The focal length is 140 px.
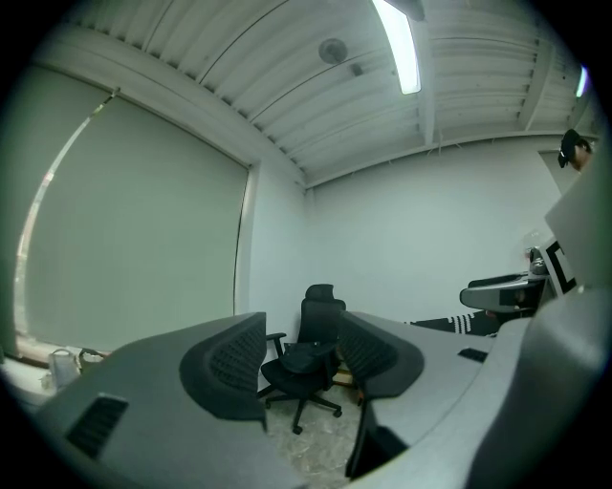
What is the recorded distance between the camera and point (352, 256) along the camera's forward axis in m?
2.136

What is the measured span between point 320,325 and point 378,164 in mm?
2669

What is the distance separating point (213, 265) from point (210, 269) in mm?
58

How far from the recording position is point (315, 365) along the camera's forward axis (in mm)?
1022

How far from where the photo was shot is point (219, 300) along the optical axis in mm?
1298

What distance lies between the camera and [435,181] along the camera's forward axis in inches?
66.35

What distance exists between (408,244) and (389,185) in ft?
3.269

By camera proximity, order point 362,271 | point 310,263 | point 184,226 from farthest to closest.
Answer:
point 310,263
point 362,271
point 184,226

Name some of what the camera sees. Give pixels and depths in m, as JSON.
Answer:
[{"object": "bag", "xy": [304, 358], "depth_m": 1.063}]

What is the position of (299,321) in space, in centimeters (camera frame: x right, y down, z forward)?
(-11.2, 111.8, 192.9)

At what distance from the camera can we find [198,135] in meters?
1.168

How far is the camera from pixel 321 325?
4.544ft

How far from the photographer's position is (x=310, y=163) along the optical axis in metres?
2.410

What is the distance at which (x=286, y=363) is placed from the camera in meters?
1.056

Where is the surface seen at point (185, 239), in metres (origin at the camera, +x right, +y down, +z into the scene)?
(-1.126, -0.044, 1.106)

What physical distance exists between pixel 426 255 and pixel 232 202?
8.487 feet

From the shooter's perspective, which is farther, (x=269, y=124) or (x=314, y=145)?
(x=314, y=145)

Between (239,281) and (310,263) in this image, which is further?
(310,263)
